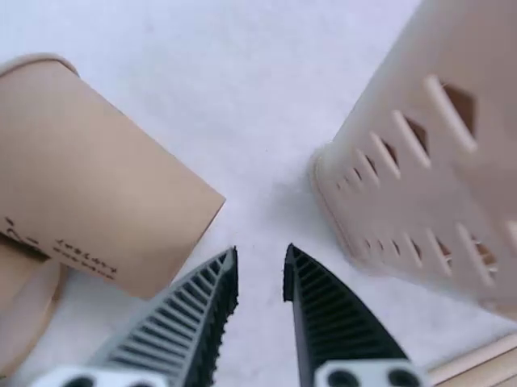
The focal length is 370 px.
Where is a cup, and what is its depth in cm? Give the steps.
Pixel: (90, 178)
Edge pixels: (26, 243), (132, 121)
Apparent size = sqrt((132 - 26)^2 + (243 - 121)^2) = 162 px
Real size: about 5.7 cm
Distance = focal length * real size / apparent size = 370 * 5.7 / 162 = 13.0 cm
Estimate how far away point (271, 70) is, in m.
0.182
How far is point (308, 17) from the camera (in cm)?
18.3
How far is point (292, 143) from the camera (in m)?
0.180
